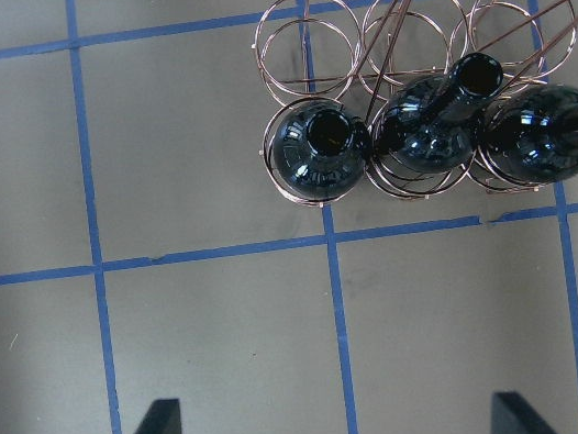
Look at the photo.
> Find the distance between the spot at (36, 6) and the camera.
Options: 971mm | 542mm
542mm
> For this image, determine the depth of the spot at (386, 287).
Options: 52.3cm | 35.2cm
52.3cm
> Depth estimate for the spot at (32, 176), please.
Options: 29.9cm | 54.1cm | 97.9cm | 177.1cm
54.1cm
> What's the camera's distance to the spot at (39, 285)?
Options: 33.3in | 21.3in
21.3in
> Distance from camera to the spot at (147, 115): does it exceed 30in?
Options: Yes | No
No
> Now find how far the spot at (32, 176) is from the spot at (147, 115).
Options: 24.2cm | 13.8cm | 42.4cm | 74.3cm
13.8cm
